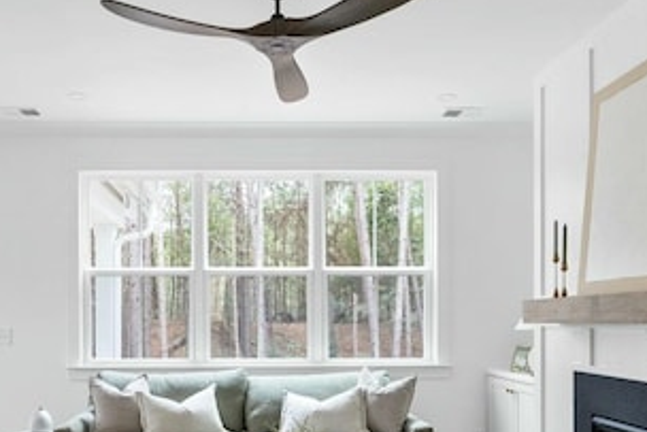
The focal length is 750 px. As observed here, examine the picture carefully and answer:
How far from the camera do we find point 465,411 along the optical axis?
5.25 metres

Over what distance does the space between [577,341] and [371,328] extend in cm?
187

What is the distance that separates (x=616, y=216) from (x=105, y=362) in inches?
135

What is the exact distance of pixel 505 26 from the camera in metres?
3.63

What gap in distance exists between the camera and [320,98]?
185 inches

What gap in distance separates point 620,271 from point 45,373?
12.1 ft

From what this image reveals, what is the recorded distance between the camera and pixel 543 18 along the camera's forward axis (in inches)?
140

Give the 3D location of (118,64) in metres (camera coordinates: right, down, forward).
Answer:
(-1.08, -0.78, 3.94)

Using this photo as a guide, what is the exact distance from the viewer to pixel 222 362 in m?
5.17

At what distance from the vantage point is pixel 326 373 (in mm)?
5197

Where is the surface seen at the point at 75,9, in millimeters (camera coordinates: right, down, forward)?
(-1063, -873, 3232)

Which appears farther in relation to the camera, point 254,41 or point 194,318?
point 194,318

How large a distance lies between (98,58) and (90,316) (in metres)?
2.06

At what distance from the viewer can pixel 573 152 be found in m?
3.86

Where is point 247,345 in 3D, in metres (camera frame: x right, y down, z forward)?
(-0.54, 0.93, 5.26)

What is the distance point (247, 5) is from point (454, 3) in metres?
0.87

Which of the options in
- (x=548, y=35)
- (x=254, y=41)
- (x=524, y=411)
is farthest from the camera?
(x=524, y=411)

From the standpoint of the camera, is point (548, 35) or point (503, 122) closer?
point (548, 35)

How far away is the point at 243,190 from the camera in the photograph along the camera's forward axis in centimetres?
541

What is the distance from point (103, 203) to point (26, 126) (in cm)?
72

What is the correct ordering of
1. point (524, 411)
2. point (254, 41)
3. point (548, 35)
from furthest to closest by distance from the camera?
point (524, 411)
point (548, 35)
point (254, 41)

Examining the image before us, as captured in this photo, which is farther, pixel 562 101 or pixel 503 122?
pixel 503 122

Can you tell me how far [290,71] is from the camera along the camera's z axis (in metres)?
3.04
